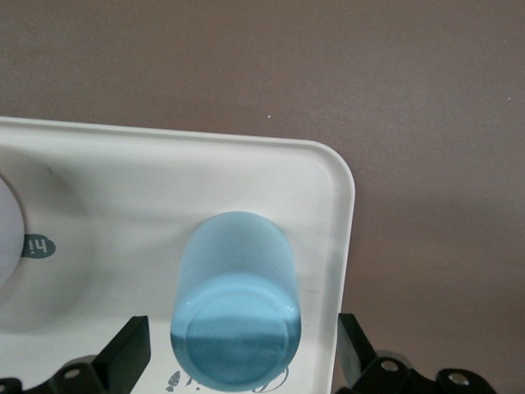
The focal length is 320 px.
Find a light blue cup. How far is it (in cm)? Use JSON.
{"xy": [236, 308], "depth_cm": 12.5}
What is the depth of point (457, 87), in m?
0.21
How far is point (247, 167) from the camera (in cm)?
20.2
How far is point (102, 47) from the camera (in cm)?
18.4
